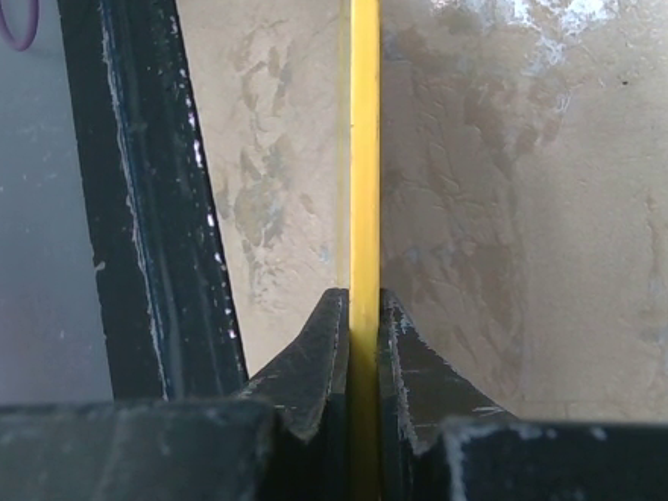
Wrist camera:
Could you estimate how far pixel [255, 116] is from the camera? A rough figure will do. 36 centimetres
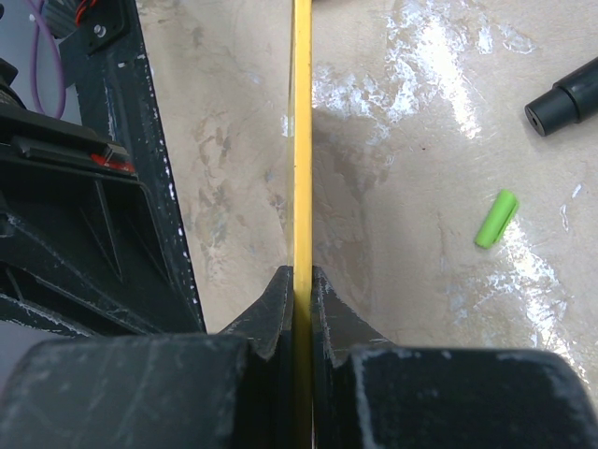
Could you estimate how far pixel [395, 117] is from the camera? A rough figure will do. 30 centimetres
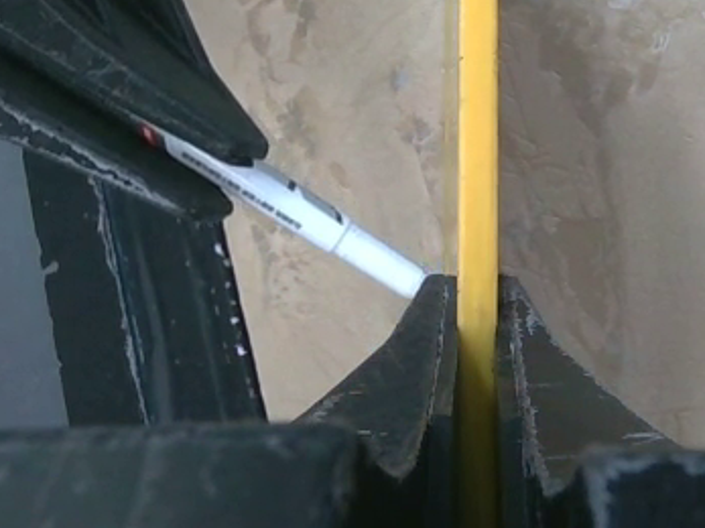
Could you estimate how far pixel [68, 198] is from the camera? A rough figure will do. 43 centimetres
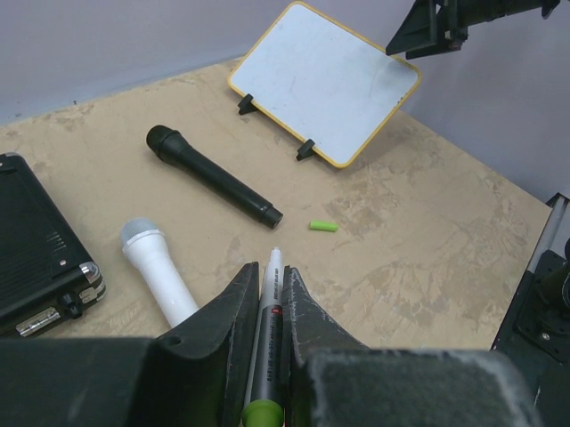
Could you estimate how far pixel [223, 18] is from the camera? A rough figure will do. 71 centimetres
